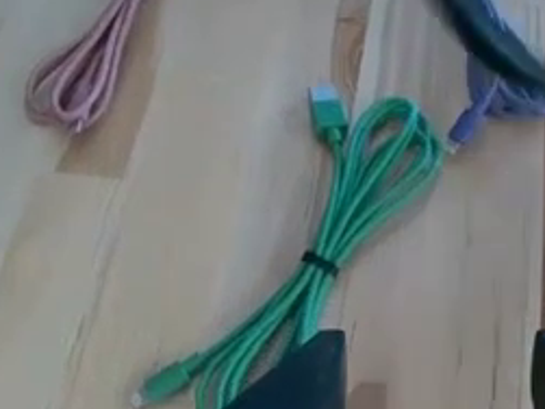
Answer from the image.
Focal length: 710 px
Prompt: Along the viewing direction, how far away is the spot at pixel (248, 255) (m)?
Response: 0.297 m, roughly.

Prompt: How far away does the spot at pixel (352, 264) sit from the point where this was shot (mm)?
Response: Close to 289 mm.

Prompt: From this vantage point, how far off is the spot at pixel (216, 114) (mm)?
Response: Roughly 333 mm.

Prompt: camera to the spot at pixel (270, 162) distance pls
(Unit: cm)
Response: The depth is 31.7 cm.

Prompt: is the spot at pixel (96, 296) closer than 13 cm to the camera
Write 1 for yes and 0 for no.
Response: 0

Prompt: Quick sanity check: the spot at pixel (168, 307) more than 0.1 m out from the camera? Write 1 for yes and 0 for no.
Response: 1

